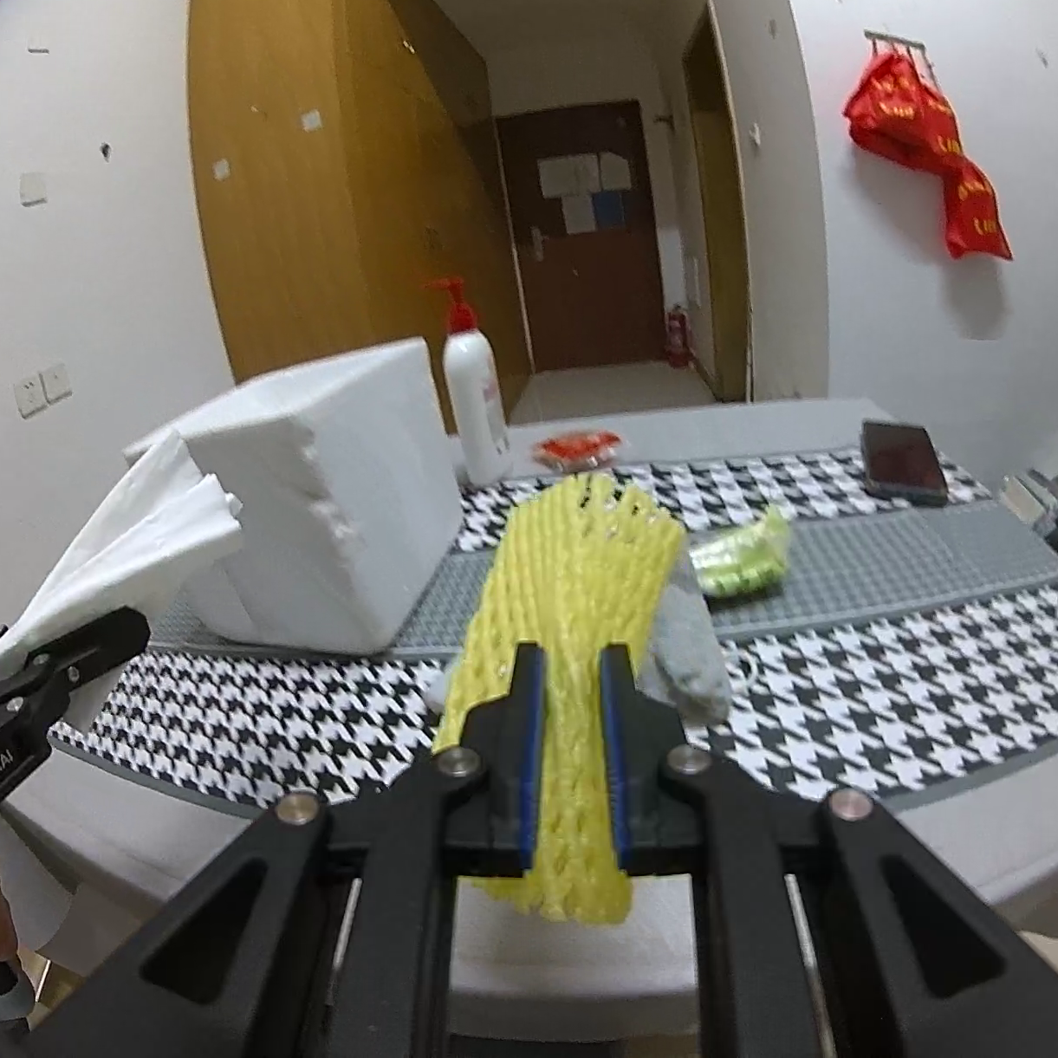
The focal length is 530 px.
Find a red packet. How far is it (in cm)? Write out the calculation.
Pixel: (579, 450)
Edges: (533, 457), (617, 447)
Size in pixels = √((617 - 533)² + (457 - 447)²) = 85 px
Real size ≈ 8.8 cm
Depth = focal length · real size / size in pixels = 530 · 8.8 / 85 = 54.9 cm
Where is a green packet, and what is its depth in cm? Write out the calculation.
Pixel: (743, 561)
Edges: (732, 527), (764, 591)
Size in pixels = √((764 - 732)² + (591 - 527)²) = 72 px
Real size ≈ 4.4 cm
Depth = focal length · real size / size in pixels = 530 · 4.4 / 72 = 32.4 cm
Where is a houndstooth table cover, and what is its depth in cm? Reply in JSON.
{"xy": [917, 695], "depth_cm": 22.2}
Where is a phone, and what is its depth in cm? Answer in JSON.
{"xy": [904, 461], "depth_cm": 41.9}
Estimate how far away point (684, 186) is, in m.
2.77
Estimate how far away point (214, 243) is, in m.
1.27
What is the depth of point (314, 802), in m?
0.07
